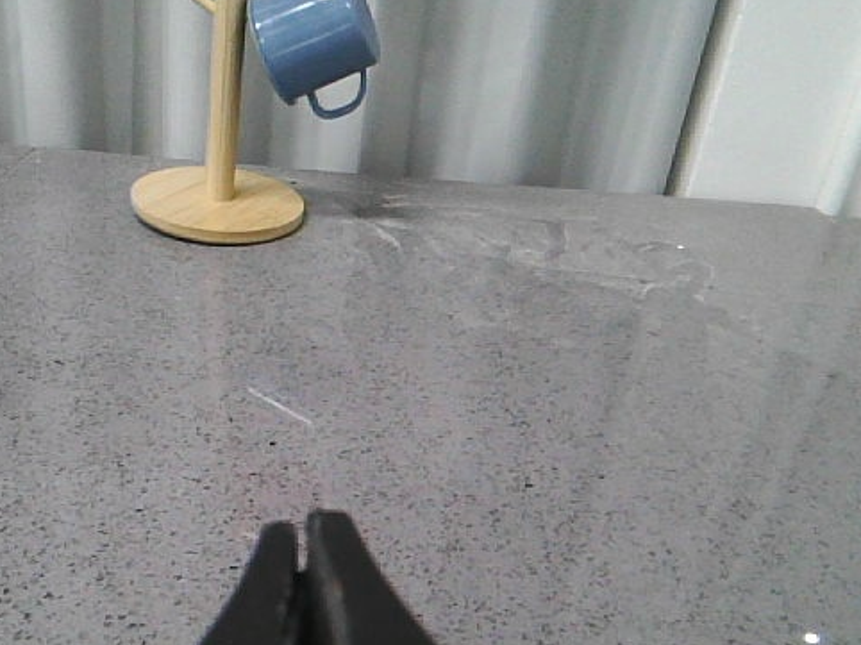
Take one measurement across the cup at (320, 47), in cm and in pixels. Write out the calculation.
True size ~ 7.4 cm
Edge pixels: (267, 68), (374, 27)
Size in pixels = sqrt((374 - 267)**2 + (68 - 27)**2) = 115 px
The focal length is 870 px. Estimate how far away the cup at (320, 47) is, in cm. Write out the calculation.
Depth = focal length * true size / size in pixels = 870 * 7.4 / 115 = 56.0 cm
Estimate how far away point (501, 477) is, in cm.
37.6
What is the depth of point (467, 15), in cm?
71.2
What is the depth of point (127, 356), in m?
0.444
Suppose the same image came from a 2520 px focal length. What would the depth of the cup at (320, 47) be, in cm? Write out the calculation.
Depth = focal length * true size / size in pixels = 2520 * 7.4 / 115 = 162.2 cm
